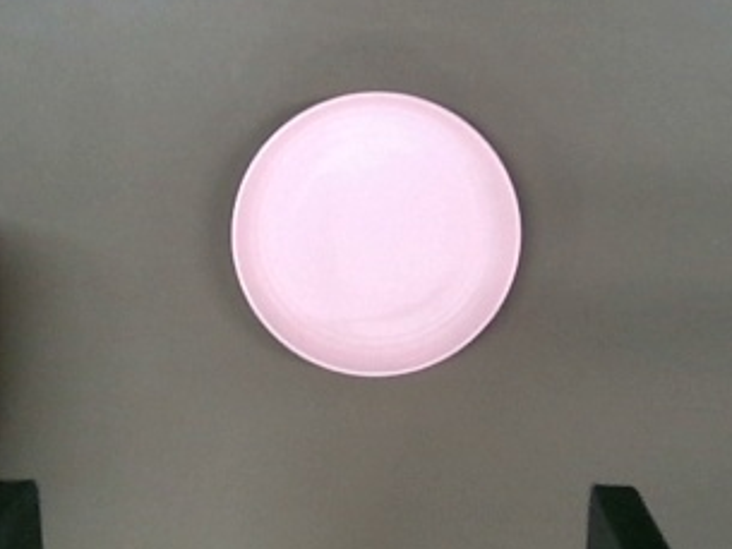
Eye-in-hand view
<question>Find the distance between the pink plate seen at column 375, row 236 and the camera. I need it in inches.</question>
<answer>26.1 inches</answer>
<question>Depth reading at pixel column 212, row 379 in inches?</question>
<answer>27.3 inches</answer>
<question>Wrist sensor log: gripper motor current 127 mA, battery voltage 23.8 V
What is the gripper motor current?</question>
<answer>The gripper motor current is 127 mA.</answer>
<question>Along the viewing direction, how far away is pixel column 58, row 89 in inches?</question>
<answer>25.3 inches</answer>
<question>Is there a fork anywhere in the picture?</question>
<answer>No, there is no fork in the picture.</answer>
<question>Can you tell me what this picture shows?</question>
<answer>It shows a round, pale pink plate on a plain grey-brown surface, with dark gripper tips at the bottom corners.</answer>
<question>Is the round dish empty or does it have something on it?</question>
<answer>It is empty.</answer>
